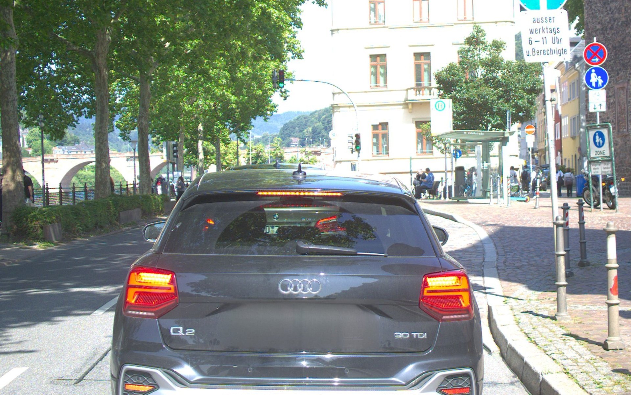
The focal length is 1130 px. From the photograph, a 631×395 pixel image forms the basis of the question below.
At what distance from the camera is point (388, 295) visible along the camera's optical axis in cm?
503

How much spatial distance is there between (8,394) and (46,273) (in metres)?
10.7

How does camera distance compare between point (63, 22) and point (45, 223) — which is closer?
point (45, 223)

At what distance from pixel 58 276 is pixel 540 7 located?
31.0 feet

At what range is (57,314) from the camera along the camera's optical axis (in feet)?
39.6

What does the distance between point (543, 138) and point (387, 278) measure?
6422 cm

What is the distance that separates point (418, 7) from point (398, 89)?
508 cm

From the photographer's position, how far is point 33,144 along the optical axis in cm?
2760

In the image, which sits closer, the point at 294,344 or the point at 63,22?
the point at 294,344

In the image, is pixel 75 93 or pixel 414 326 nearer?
pixel 414 326

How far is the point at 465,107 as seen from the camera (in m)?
43.3

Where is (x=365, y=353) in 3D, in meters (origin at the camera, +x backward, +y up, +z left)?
(-4.91, -0.69, -0.23)

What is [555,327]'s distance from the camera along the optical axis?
940 cm

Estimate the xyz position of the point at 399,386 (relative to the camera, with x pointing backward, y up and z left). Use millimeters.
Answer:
(-4867, -829, -372)

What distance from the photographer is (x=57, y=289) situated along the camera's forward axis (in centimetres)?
1522

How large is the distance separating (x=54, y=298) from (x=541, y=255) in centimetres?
754

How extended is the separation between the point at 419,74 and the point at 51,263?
163 ft

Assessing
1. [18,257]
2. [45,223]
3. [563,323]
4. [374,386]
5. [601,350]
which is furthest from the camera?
[45,223]

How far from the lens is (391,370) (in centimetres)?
487

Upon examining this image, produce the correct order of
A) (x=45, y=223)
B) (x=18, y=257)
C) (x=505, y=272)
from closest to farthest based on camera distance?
(x=505, y=272), (x=18, y=257), (x=45, y=223)

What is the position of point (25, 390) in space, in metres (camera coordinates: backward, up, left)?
(-7.81, -1.35, 2.00)

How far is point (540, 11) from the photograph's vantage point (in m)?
11.0

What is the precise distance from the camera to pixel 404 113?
68.8m
